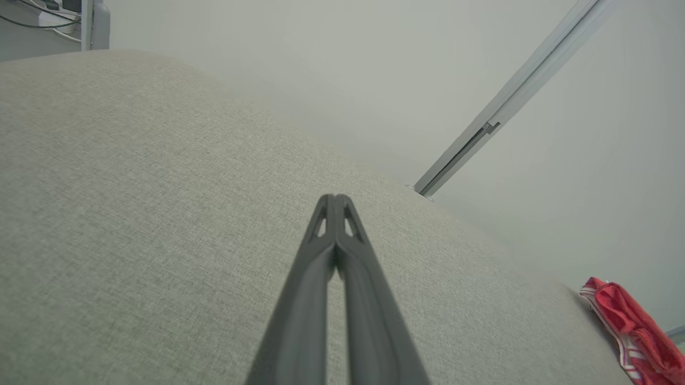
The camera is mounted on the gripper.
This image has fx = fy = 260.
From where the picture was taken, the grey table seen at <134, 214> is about 18.4 centimeters away.
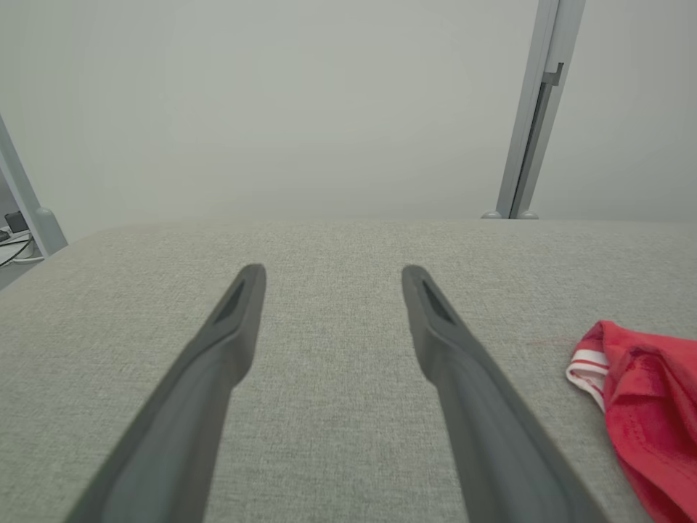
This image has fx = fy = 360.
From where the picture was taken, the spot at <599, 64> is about 56.0 centimeters away.
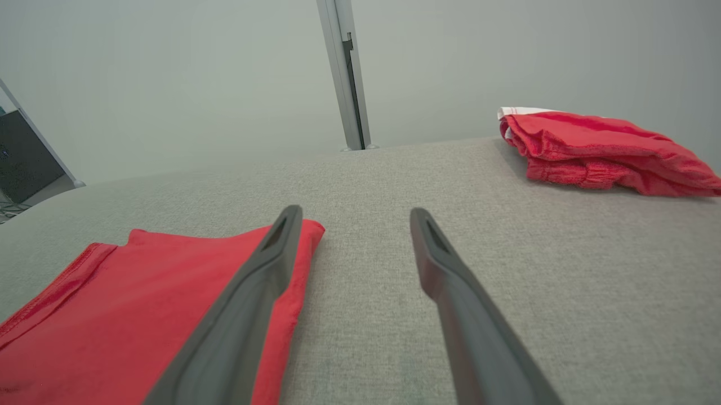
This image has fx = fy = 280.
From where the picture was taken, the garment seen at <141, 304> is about 17.4 centimeters away.
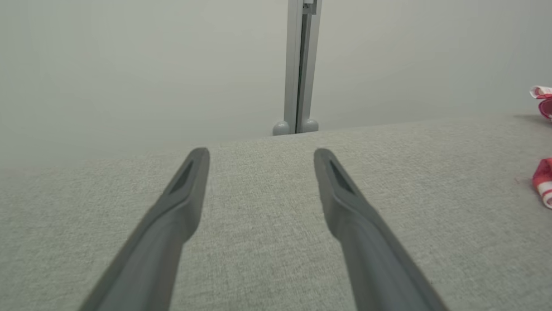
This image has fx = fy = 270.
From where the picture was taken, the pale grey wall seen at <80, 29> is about 45.0 centimeters away.
